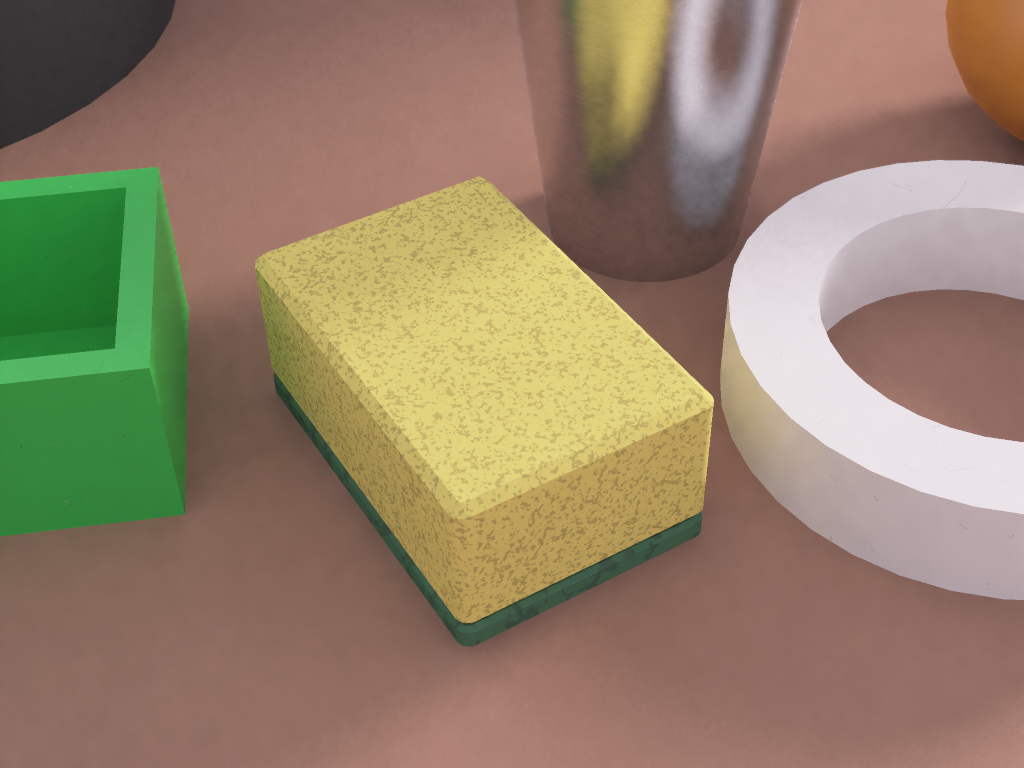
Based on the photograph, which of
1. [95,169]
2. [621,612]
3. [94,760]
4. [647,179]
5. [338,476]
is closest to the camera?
[94,760]

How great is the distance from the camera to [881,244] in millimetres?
345

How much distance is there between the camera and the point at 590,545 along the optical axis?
284mm

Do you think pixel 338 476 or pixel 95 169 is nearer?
pixel 338 476

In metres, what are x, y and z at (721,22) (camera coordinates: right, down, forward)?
(0.043, -0.074, 0.308)

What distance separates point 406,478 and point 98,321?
112mm

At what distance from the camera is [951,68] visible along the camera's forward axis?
433mm

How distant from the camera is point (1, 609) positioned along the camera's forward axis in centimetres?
29.3

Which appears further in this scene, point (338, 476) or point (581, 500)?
point (338, 476)

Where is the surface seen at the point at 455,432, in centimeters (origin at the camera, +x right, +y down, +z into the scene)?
(-1.0, 0.9, 27.2)

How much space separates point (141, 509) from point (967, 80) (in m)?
0.234

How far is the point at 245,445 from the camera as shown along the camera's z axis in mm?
325

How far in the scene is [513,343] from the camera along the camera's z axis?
11.41 inches

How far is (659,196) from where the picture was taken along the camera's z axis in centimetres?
34.3

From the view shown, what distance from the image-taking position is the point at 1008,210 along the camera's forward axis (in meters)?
0.343

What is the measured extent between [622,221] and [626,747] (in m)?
0.131

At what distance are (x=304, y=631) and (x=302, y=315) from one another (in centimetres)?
6.2

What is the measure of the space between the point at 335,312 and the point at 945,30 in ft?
0.791

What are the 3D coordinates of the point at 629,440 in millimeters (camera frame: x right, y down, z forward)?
(21, 10, 272)

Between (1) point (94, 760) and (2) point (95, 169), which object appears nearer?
(1) point (94, 760)

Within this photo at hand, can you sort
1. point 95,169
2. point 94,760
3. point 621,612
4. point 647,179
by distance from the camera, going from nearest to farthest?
point 94,760
point 621,612
point 647,179
point 95,169

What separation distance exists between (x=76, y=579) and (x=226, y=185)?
0.134 meters

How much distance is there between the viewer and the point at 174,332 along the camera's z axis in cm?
32.7
